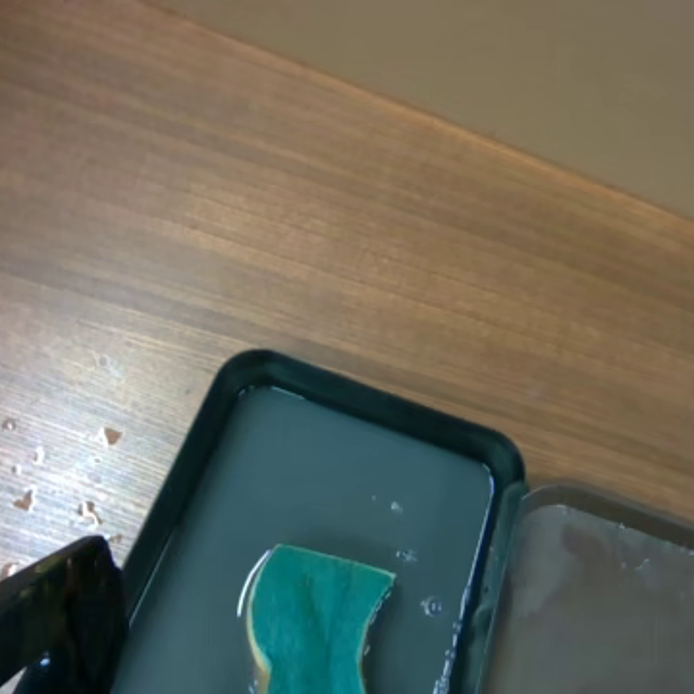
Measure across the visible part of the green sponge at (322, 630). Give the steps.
Real span ≈ 6.5 cm
Edges: (248, 611), (366, 642)
Apparent span = √((366 − 248)² + (642 − 611)²) = 122 px
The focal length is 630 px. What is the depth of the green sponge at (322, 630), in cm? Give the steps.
Distance = focal length × real span ÷ apparent span = 630 × 6.5 ÷ 122 = 33.6 cm
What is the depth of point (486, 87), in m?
0.495
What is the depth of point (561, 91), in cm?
47.9
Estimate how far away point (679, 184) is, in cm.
51.8
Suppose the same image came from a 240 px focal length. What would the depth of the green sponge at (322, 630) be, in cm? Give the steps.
Distance = focal length × real span ÷ apparent span = 240 × 6.5 ÷ 122 = 12.8 cm
